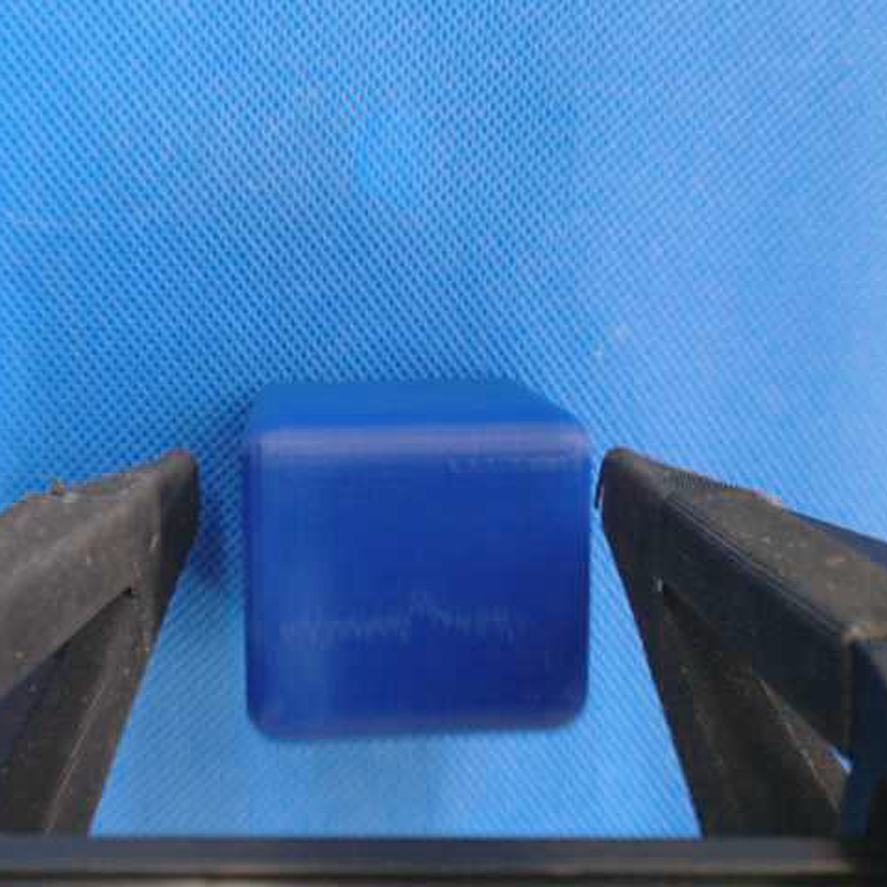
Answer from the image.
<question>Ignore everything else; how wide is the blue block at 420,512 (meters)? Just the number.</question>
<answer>0.040</answer>
